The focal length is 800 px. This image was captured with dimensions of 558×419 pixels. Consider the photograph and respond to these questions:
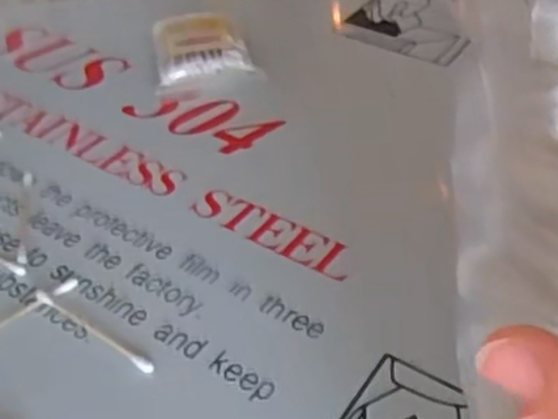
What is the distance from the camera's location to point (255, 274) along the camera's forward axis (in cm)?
38.2

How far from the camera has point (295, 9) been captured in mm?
588

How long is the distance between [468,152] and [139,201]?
0.23 meters

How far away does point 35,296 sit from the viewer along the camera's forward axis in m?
0.38

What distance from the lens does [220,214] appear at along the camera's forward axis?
1.370 feet

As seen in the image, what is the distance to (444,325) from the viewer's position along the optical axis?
34.9 cm

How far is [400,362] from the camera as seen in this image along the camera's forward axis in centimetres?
33.8

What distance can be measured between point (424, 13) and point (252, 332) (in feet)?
1.02

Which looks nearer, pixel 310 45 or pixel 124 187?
pixel 124 187

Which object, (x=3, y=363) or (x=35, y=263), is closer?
(x=3, y=363)

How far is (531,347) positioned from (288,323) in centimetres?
22.5

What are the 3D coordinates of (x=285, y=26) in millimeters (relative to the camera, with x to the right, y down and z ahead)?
(5, -128, 555)

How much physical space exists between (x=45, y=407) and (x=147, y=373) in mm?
41

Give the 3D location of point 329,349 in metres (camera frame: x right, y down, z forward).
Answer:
(0.022, 0.059, 0.347)

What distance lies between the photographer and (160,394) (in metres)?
0.34

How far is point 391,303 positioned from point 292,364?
0.05 m

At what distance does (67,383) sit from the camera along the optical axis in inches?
13.43

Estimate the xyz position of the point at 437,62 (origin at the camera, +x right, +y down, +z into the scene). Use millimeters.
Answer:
(104, -97, 519)

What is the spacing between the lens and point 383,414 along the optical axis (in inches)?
12.58

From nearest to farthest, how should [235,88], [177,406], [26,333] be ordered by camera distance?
[177,406]
[26,333]
[235,88]

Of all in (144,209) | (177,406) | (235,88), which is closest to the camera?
(177,406)

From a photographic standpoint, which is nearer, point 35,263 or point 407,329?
point 407,329

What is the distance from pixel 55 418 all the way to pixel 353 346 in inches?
4.81
